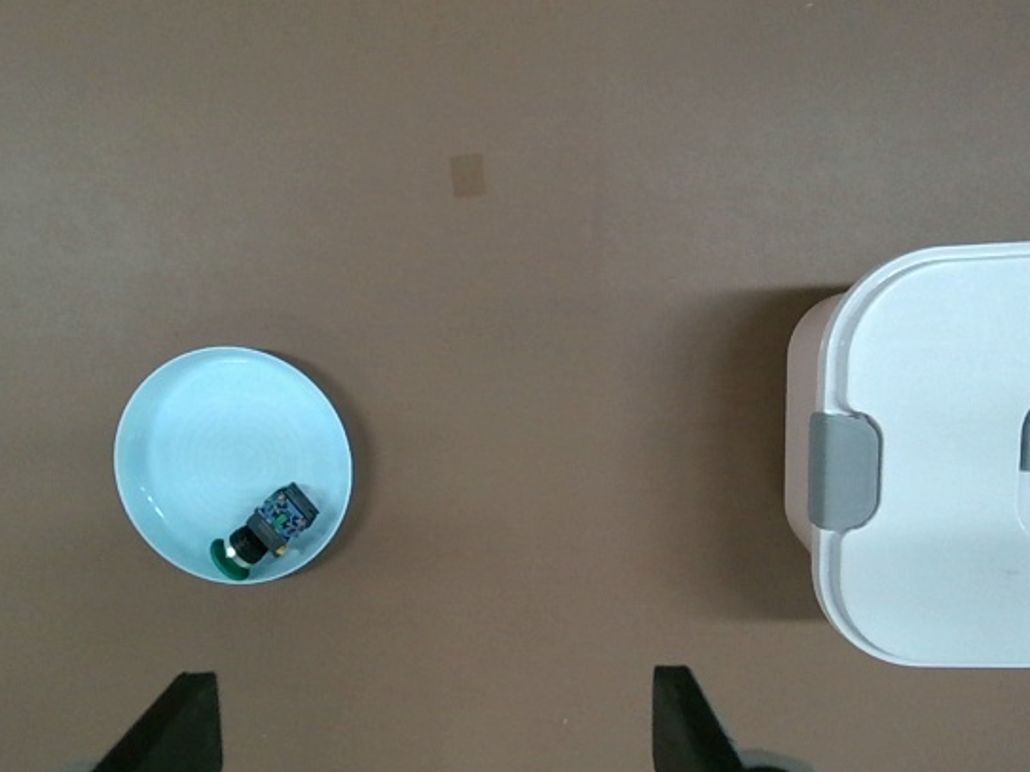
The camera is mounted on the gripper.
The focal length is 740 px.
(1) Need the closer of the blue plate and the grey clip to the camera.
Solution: the grey clip
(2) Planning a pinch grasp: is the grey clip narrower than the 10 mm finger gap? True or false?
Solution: false
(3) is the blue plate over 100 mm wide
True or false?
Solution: true
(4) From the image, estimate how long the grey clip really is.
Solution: 66 mm
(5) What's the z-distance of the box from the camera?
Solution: 393 mm
